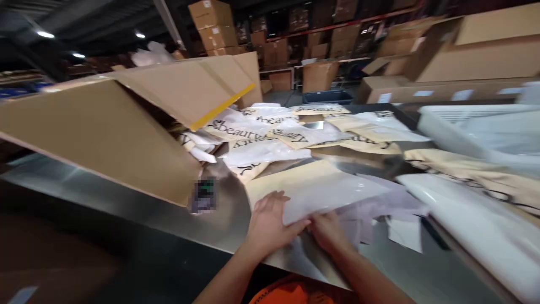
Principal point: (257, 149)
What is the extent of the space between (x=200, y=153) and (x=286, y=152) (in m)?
0.363

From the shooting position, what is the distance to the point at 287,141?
597mm

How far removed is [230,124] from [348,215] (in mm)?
702

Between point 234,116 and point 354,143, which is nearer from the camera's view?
point 354,143

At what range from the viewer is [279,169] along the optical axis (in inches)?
22.78

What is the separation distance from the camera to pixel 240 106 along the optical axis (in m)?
0.980

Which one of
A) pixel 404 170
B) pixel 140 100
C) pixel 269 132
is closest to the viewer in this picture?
pixel 140 100

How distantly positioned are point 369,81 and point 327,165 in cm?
184.4

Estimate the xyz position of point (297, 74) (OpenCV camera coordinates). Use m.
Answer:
(1.084, -2.663, 3.569)

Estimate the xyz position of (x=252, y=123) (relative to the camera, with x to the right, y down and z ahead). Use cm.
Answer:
(-2.8, -21.4, 81.8)

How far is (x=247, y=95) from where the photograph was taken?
961 mm

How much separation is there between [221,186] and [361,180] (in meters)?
0.579

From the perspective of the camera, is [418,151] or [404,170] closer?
[418,151]

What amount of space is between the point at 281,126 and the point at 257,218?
27.03 inches

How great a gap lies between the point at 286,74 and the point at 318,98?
2.871 meters

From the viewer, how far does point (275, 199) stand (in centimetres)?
29.7

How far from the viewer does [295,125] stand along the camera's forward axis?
80.7cm

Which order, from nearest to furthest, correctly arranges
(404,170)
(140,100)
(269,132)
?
1. (140,100)
2. (404,170)
3. (269,132)

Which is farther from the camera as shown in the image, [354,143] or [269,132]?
[269,132]

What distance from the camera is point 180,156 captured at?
19.30 inches

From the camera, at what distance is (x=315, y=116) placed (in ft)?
2.905

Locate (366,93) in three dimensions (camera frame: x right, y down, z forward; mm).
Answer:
(1251, -850, 1517)

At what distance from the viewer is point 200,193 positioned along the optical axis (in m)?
0.505
